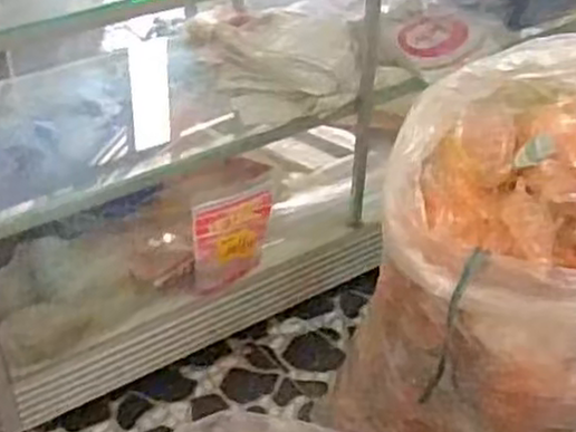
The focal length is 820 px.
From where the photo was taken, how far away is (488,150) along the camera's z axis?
2.594 ft

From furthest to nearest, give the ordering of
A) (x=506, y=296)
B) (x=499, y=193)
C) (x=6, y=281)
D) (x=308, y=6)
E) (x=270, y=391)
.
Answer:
(x=308, y=6)
(x=270, y=391)
(x=6, y=281)
(x=499, y=193)
(x=506, y=296)

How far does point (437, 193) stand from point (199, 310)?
0.515 metres

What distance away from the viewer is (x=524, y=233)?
2.390 ft

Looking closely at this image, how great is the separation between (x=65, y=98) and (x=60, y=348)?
0.348 metres

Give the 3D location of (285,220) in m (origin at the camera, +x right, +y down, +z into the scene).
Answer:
(-0.005, 0.006, 1.261)

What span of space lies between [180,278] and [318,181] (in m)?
0.347

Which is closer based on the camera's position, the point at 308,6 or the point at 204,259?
the point at 204,259

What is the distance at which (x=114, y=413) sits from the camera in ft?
3.830

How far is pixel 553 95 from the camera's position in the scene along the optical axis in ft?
2.989

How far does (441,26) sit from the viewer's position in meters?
1.244

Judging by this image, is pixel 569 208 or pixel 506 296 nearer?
pixel 506 296

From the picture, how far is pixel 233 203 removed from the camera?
3.655 ft

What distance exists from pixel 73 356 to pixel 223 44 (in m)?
0.503

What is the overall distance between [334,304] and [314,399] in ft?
0.710

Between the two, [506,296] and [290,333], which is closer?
[506,296]

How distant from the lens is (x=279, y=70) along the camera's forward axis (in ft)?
3.791

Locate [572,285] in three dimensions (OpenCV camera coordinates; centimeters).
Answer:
(24.3, 5.9, 71.0)

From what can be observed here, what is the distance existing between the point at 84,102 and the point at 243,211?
0.269m

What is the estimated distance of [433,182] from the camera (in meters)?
0.783

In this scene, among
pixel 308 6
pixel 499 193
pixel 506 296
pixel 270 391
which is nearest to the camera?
pixel 506 296

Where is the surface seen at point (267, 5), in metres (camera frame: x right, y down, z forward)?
(-0.036, -0.362, 1.406)

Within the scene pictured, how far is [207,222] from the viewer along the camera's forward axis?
1.100 metres
